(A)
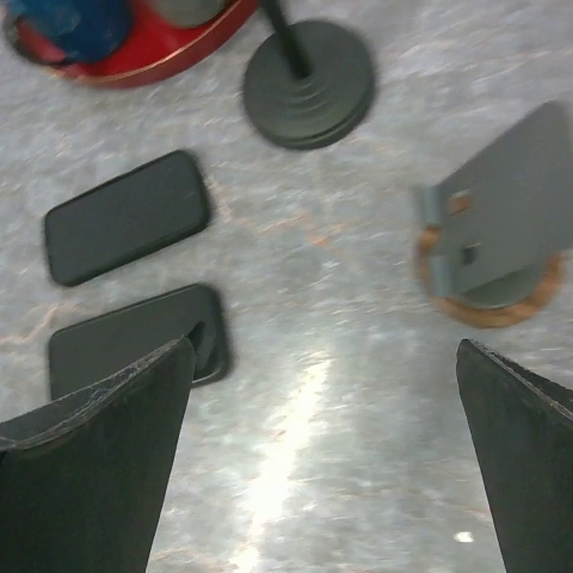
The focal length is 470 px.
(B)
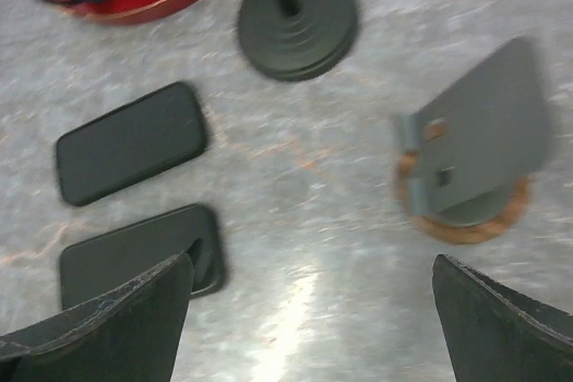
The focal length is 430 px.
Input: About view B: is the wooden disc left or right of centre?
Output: right
